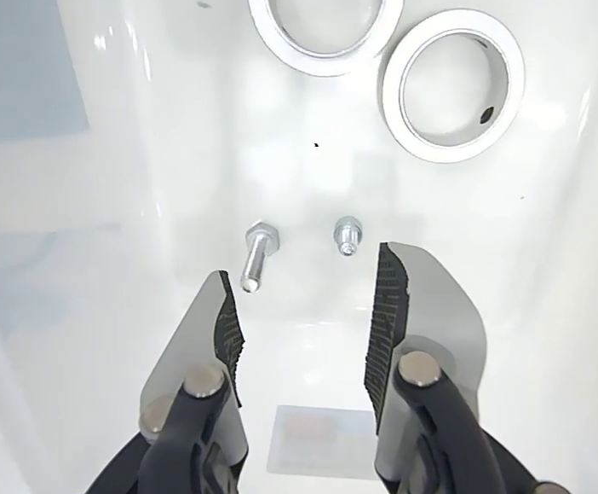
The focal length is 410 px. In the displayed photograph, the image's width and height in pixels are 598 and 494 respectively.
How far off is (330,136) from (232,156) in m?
0.040

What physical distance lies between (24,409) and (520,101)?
18.2 cm

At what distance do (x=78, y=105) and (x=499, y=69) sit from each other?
15.8 cm

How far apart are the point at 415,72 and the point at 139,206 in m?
0.125

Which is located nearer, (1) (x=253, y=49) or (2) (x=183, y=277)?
(1) (x=253, y=49)

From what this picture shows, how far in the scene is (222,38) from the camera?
15.4 centimetres

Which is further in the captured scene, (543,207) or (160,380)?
(543,207)

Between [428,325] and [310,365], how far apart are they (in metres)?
0.133

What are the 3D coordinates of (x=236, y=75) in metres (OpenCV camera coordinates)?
(-0.025, -0.062, 0.159)

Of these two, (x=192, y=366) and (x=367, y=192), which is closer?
(x=192, y=366)

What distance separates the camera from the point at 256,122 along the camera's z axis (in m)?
0.166

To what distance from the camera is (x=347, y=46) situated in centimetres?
15.2

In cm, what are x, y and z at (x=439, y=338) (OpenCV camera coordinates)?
(3.2, 2.2, 9.4)

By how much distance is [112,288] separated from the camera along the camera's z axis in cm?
17.9

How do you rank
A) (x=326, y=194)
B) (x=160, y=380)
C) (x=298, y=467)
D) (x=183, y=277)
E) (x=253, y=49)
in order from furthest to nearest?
(x=183, y=277) → (x=326, y=194) → (x=253, y=49) → (x=298, y=467) → (x=160, y=380)

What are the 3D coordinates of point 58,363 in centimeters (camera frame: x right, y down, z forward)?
(-7.5, 3.7, 12.9)

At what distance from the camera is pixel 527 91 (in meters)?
0.152

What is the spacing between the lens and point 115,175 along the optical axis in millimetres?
179

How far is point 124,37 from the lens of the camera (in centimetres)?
15.7

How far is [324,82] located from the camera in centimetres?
15.7

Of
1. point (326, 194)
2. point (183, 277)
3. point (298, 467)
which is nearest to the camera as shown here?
point (298, 467)

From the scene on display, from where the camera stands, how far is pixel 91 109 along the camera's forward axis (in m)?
0.169
